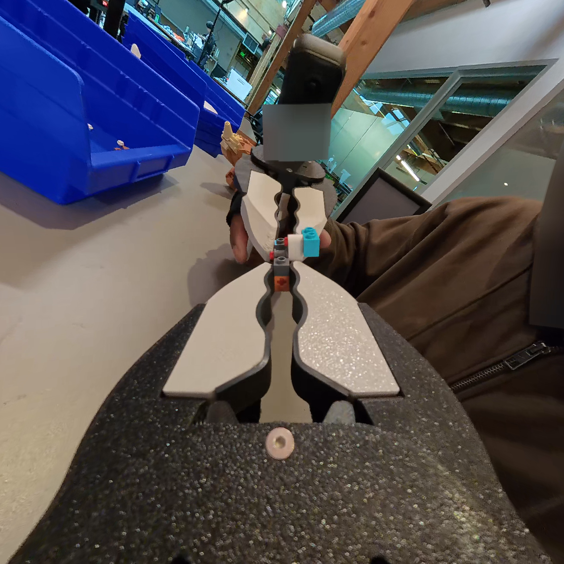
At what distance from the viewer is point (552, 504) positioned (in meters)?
0.163

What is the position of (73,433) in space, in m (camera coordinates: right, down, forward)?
(-0.098, 0.071, 0.112)

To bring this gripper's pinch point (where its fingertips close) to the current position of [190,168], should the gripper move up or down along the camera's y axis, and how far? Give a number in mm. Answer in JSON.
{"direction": "up", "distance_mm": 198}

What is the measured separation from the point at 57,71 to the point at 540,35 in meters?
3.207

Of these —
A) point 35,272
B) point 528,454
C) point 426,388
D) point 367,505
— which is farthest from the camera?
point 528,454

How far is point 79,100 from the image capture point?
0.147m

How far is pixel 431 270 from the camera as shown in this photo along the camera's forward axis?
12.52 inches

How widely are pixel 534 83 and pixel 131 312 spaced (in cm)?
284.3

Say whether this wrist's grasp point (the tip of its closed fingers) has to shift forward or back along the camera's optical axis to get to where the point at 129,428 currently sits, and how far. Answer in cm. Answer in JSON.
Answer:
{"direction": "back", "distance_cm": 8.8}

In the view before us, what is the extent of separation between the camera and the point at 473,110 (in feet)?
8.698

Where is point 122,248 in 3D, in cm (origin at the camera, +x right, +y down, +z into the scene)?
(-14.0, -2.9, 20.7)

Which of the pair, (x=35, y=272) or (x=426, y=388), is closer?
(x=426, y=388)

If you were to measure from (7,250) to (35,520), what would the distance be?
0.148m

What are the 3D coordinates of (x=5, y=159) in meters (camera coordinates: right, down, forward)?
(-0.207, -0.091, 0.177)

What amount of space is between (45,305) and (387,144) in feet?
13.931

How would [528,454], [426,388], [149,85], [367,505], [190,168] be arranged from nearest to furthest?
[367,505], [426,388], [528,454], [149,85], [190,168]

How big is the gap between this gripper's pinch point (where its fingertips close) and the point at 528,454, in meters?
0.240

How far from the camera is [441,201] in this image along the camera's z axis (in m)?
2.082

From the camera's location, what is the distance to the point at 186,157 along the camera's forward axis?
0.331 meters

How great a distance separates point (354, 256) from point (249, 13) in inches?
270.28

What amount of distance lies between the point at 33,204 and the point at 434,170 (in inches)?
207.17

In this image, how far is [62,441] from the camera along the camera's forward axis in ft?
0.354

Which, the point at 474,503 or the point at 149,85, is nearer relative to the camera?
the point at 474,503

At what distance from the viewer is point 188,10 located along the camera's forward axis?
4.540 metres

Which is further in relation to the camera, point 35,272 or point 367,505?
point 35,272

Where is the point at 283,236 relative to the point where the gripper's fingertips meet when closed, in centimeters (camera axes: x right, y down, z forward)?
(0.3, -3.8, 9.7)

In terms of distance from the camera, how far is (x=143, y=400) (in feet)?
0.202
